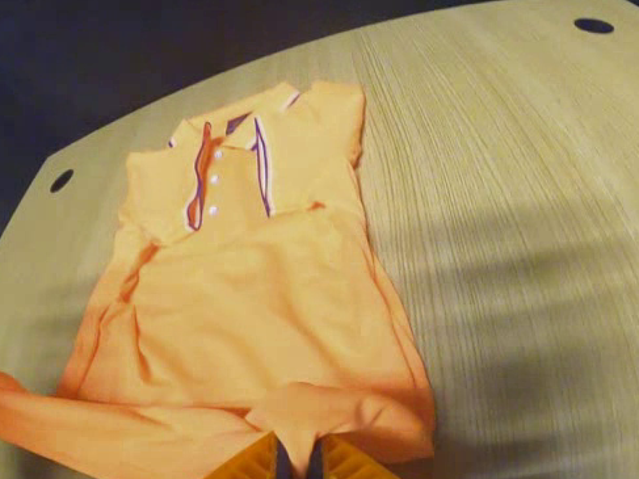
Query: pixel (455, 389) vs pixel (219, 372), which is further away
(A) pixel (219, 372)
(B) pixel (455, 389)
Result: A
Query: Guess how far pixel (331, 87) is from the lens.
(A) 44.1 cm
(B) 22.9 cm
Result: A
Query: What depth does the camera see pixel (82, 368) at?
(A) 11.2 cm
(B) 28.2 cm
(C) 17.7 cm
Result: B
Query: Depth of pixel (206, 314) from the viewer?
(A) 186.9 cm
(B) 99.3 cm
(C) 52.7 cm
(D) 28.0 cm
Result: D
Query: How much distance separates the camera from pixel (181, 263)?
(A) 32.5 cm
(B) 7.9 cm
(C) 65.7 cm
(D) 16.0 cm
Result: A
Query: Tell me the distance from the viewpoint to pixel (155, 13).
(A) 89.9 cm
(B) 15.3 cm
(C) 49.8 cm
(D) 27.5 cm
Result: C
